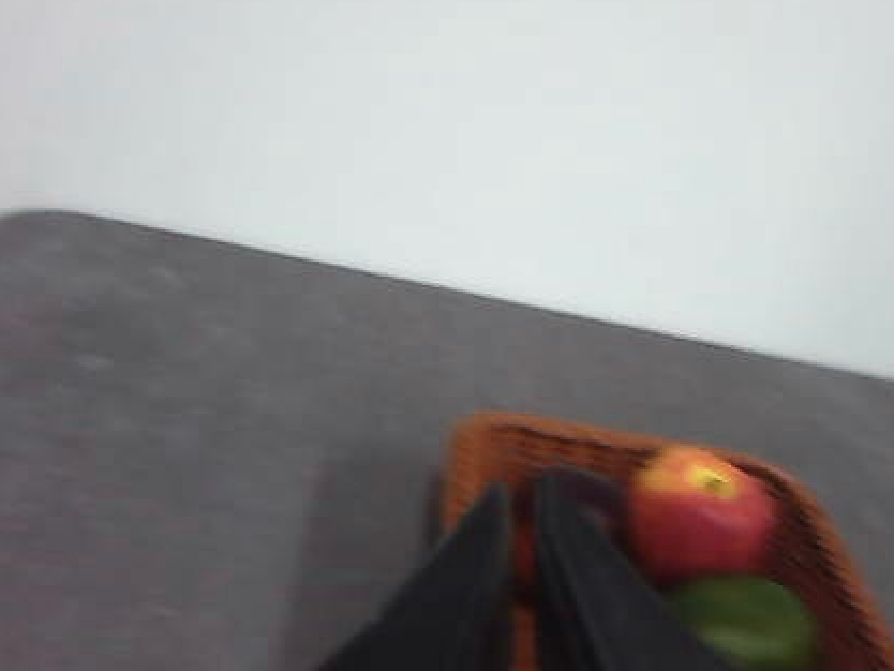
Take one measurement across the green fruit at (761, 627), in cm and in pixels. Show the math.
True size ≈ 6.0 cm
Edge pixels: (699, 579), (815, 670)
Size in the image = √((815 − 699)² + (670 − 579)²) = 147 px
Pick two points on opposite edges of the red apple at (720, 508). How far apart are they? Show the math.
True size ≈ 7.0 cm
Edge pixels: (628, 521), (772, 501)
Size in the image = √((772 − 628)² + (521 − 501)²) = 145 px
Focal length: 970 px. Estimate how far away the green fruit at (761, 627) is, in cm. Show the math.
Depth = focal length × true size / size in the image = 970 × 6.0 / 147 = 39.6 cm
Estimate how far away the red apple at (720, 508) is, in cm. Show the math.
Depth = focal length × true size / size in the image = 970 × 7.0 / 145 = 46.8 cm
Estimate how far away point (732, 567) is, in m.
0.45
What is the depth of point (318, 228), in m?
0.76
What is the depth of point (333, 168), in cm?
74.4
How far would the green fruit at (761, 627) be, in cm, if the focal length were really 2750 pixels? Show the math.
Depth = focal length × true size / size in the image = 2750 × 6.0 / 147 = 112.2 cm
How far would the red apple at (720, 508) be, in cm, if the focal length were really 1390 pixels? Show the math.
Depth = focal length × true size / size in the image = 1390 × 7.0 / 145 = 67.1 cm
